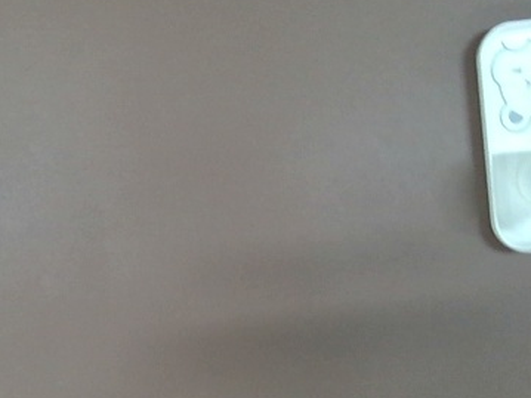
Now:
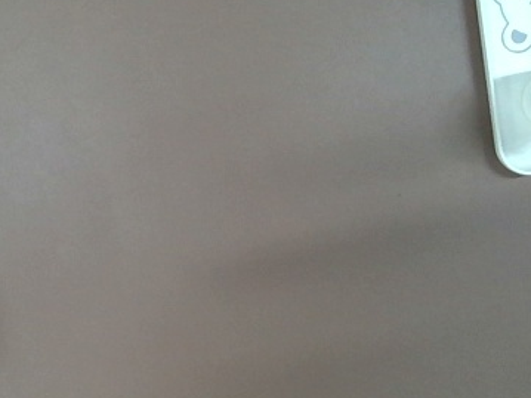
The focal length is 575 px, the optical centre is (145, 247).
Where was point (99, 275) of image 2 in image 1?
[84, 313]
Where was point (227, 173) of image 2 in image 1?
[226, 220]
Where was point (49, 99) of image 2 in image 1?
[53, 125]
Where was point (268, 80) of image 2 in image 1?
[275, 131]
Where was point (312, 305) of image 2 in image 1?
[302, 364]
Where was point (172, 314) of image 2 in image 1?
[156, 361]
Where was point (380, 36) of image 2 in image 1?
[387, 101]
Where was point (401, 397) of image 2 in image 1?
out of view
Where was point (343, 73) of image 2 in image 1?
[349, 132]
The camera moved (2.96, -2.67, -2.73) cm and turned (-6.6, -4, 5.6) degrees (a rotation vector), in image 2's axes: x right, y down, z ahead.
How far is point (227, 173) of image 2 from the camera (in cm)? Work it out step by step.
In image 1: (226, 220)
Lens distortion: small
Corrected for the turn = (226, 220) rotated by (6.6, 4, -5.6) degrees = (262, 142)
Shift in x = 262 - 227 = 35 px
Pixels from centre = 262 - 145 = 117 px
Depth = (focal length × move right - pixels from centre × move ahead) / shift = (575 × 2.96 - 117 × (-2.73)) / 35 = (1702 - (-319.41)) / 35 = 2021.41 / 35 = 57.8 cm
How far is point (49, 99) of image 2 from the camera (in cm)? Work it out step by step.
In image 1: (53, 125)
Lens distortion: small
Corrected for the turn = (53, 125) rotated by (6.6, 4, -5.6) degrees = (77, 63)
Shift in y = 63 - 99 = -36 px
Pixels from centre = 63 - 247 = -184 px
Depth = (focal length × move down - pixels from centre × move ahead) / shift = (575 × (-2.67) - (-184) × (-2.73)) / (-36) = (-1535.25 - 502.32) / (-36) = -2037.57 / (-36) = 56.6 cm
